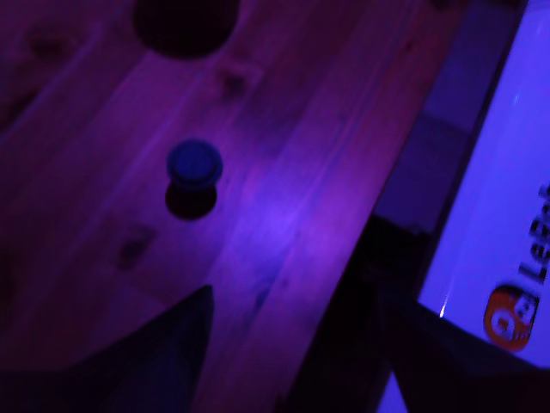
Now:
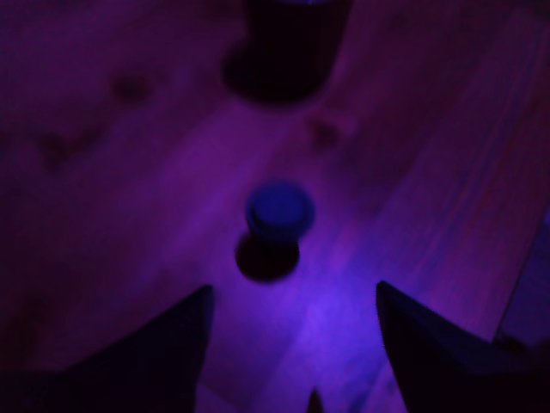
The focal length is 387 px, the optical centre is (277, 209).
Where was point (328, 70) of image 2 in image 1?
[233, 22]
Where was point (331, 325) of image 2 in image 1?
[243, 245]
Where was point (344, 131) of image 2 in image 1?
[249, 82]
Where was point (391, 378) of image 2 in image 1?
[286, 276]
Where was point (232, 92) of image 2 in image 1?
[146, 47]
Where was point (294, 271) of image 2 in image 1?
[213, 208]
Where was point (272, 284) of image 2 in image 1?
[197, 219]
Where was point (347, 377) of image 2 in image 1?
[255, 279]
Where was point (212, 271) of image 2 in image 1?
[148, 214]
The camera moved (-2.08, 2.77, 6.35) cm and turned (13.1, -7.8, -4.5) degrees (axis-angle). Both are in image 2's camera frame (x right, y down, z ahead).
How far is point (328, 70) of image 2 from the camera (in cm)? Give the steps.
Match in image 1: (233, 22)
Lens distortion: small
With the camera's turn undone = (233, 22) rotated by (-13.1, 7.8, 4.5) degrees = (298, 122)
Shift in y = 122 − 70 = 52 px
Pixels from centre = 122 − 209 = -87 px
Depth = (focal length × move down − pixels from centre × move ahead) ÷ shift = (387 × 2.77 − (-87) × 6.35) ÷ 52 = (1071.99 − (-552.45)) ÷ 52 = 1624.44 ÷ 52 = 31.2 cm
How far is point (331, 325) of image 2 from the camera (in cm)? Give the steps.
Match in image 1: (243, 245)
Lens distortion: small
With the camera's turn undone = (243, 245) rotated by (-13.1, 7.8, 4.5) degrees = (289, 337)
Shift in x = 289 − 331 = -42 px
Pixels from centre = 289 − 277 = 12 px
Depth = (focal length × move right − pixels from centre × move ahead) ÷ shift = (387 × (-2.08) − 12 × 6.35) ÷ (-42) = (-804.96 − 76.2) ÷ (-42) = -881.16 ÷ (-42) = 21.0 cm
